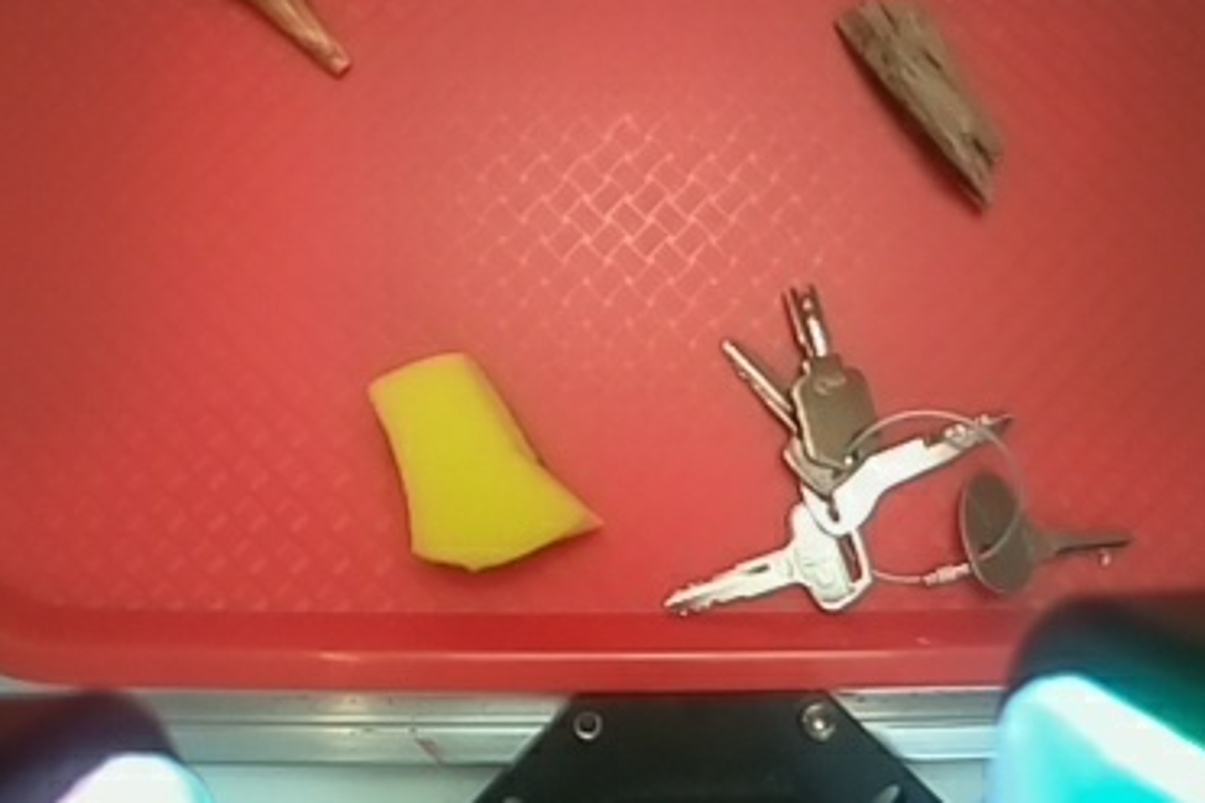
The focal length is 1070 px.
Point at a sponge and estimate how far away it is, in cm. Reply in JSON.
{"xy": [471, 461], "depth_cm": 25.9}
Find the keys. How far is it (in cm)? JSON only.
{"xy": [882, 509], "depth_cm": 28.7}
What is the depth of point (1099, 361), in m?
0.297
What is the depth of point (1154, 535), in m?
0.293
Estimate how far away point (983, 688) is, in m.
0.278
